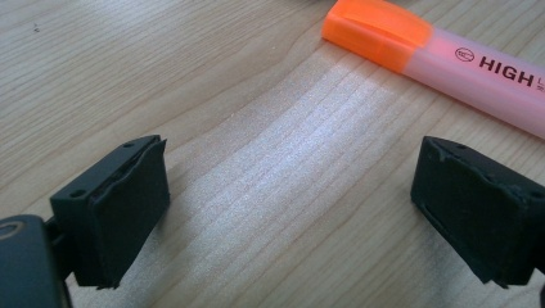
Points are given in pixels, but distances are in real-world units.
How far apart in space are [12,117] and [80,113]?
0.026 m

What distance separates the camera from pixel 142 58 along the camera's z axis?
123mm

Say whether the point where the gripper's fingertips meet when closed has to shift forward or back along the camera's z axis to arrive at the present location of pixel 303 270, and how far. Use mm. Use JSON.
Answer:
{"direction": "back", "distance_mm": 23}

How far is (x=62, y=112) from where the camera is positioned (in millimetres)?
111

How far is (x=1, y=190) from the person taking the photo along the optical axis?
0.098 m

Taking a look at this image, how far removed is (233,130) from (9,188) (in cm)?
8.2

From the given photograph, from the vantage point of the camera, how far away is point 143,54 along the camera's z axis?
0.406 ft

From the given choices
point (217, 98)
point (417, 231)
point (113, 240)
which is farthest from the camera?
point (217, 98)

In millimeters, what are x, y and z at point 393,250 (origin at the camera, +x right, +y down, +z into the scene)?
(40, 32, 91)

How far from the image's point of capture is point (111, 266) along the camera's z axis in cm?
6.3

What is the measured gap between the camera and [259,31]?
5.13 inches

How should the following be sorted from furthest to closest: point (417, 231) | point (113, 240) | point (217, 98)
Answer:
point (217, 98) > point (417, 231) > point (113, 240)

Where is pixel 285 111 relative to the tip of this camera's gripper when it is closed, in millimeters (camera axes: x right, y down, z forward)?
(-4, -19, 1)

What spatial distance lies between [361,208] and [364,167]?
1.6cm

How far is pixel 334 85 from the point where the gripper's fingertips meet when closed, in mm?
36

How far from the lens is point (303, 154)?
0.345ft

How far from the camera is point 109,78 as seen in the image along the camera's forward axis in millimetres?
118

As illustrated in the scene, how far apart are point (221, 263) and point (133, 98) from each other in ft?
0.248

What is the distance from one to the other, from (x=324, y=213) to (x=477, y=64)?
8.3 centimetres

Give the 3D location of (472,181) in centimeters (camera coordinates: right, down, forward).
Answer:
(4.9, 0.7, 6.8)

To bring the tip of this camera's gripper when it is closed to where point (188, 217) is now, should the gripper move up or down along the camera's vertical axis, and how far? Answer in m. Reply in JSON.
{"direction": "down", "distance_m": 0.020}

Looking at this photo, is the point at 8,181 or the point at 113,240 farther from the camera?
the point at 8,181

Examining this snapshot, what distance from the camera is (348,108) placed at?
0.113 metres

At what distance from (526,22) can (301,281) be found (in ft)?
0.533

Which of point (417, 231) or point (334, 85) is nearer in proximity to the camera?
point (417, 231)

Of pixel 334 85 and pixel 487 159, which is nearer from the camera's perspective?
pixel 487 159

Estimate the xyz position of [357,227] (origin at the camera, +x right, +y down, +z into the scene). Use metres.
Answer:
(0.029, 0.025, 0.094)
